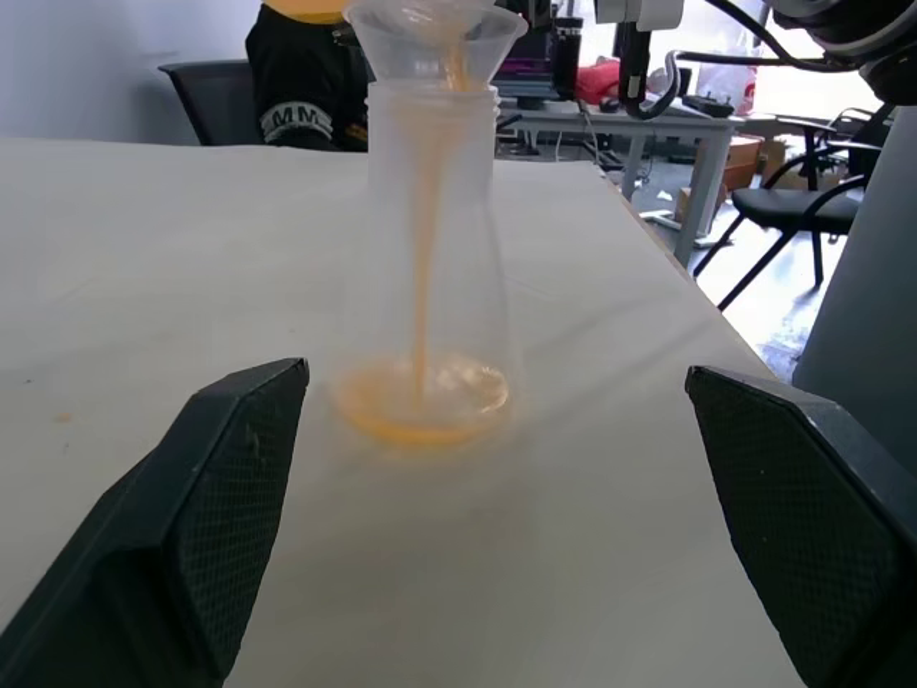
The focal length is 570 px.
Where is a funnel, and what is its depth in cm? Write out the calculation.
Position in the image: (440, 32)
Opposite edges: (361, 45), (512, 45)
Span in pixels = 512 − 361 = 151 px
True span ≈ 4.6 cm
Distance from the camera = focal length × true span ÷ span in pixels = 570 × 4.6 ÷ 151 = 17.4 cm
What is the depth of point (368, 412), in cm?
24.8
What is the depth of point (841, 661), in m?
0.064
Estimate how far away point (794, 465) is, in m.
0.072
